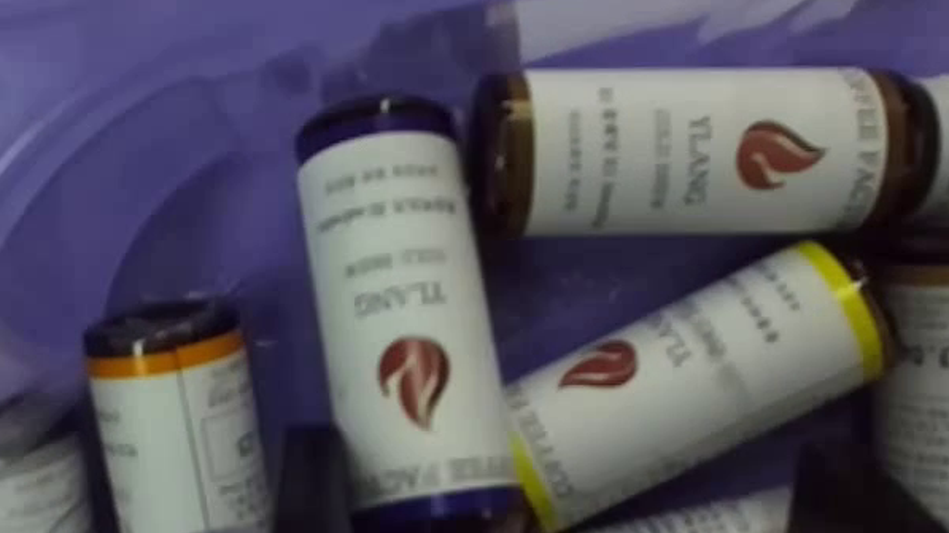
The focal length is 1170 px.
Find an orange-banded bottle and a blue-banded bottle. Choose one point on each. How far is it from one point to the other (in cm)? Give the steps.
Orange-banded bottle: at (172, 435), depth ~ 16.4 cm
Blue-banded bottle: at (402, 309), depth ~ 15.6 cm
Offset in the image plane ~ 3.7 cm
Depth offset = 16.4 - 15.6 = 0.8 cm
Straight-line distance = sqrt(offset in the image plane**2 + depth offset**2) = sqrt(3.7**2 + 0.8**2) = 3.8 cm
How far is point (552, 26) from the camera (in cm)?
17.8
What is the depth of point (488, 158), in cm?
16.2
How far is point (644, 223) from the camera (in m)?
0.17
